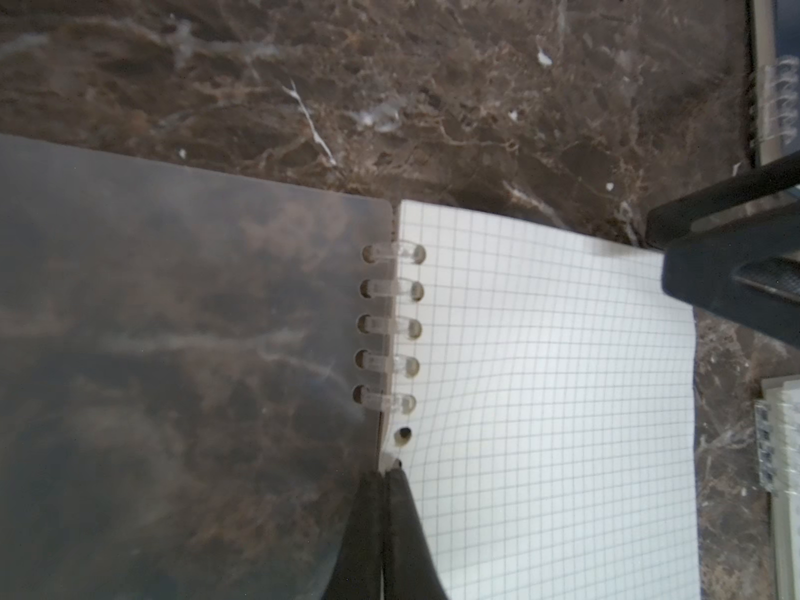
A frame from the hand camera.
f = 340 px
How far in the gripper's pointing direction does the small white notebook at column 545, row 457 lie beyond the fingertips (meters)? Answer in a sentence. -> The forward distance from the fingertips along the tool axis to the small white notebook at column 545, row 457 is 0.019 meters.
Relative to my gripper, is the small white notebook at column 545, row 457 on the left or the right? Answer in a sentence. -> The small white notebook at column 545, row 457 is positioned to the gripper's right.
